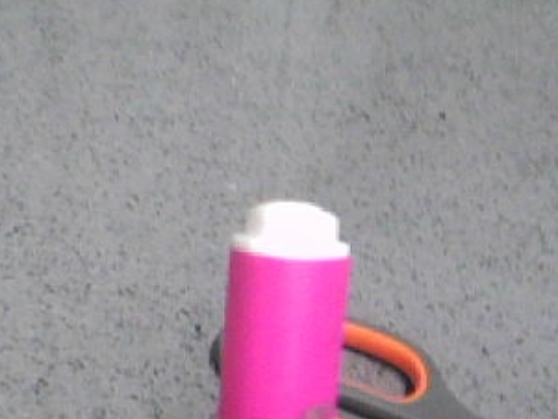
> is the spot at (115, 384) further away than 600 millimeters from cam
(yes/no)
no
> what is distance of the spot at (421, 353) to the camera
30.4 centimeters or so.
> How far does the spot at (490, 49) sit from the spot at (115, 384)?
Close to 27.9 centimeters.
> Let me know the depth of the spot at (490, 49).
It's roughly 47.5 centimeters from the lens.
